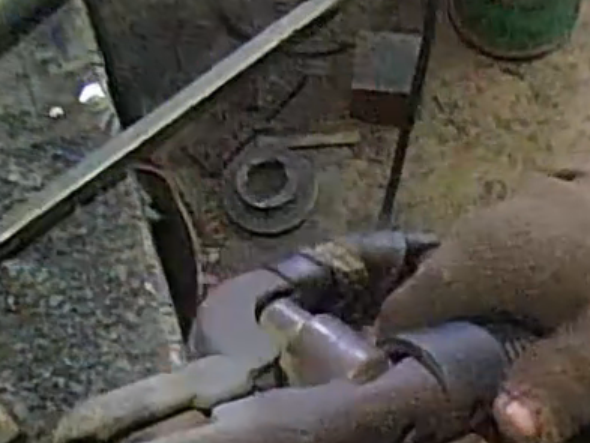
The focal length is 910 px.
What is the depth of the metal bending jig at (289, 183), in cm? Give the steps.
Endpoints: (231, 221), (357, 133)
True span ≈ 21.7 cm
Span in the image = √((357 − 231)² + (221 − 133)²) = 154 px
Distance = focal length × true span ÷ span in the image = 910 × 21.7 ÷ 154 = 128.2 cm
